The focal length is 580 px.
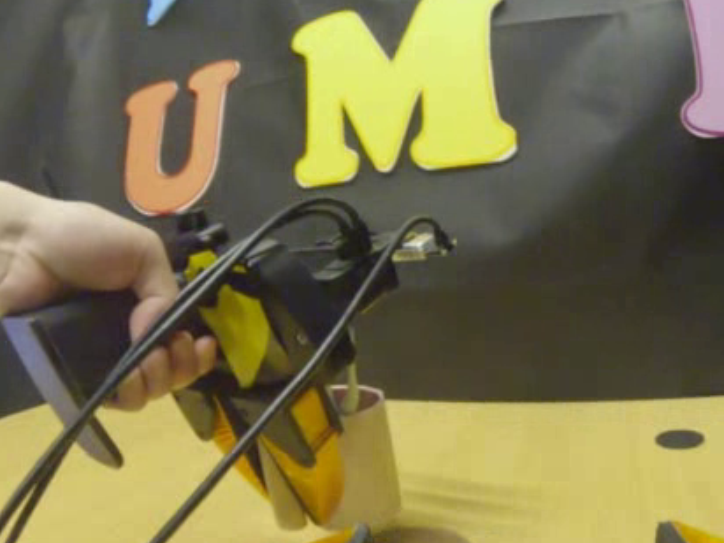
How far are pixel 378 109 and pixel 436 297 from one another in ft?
1.047

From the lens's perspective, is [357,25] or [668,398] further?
[357,25]

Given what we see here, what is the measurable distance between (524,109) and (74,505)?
2.449 feet

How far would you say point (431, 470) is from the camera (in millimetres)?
530

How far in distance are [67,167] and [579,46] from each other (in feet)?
3.989

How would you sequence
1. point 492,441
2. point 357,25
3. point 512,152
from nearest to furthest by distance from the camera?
point 492,441 < point 512,152 < point 357,25

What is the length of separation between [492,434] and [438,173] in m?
0.391

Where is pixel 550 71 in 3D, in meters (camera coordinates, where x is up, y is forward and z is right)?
(0.295, 0.652, 0.227)

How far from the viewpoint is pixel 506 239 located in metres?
0.699

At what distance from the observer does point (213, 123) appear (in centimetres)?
98.8

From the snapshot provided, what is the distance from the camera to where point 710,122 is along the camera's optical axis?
53.7 cm

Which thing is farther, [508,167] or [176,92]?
[176,92]

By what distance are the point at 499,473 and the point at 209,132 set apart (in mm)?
820

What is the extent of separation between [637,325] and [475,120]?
1.218ft

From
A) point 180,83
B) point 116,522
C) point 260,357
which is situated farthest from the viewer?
point 180,83

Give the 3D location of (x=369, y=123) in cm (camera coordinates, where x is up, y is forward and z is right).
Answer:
(24.3, 80.2, 0.3)

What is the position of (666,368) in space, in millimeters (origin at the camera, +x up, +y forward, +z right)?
(-141, 626, 379)

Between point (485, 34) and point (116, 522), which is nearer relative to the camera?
point (116, 522)

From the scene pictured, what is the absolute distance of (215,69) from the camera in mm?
992

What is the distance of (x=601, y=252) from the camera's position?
2.110ft

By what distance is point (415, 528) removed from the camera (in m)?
0.416

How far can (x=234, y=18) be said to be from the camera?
3.188ft

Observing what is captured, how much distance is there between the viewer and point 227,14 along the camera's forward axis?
3.223 feet
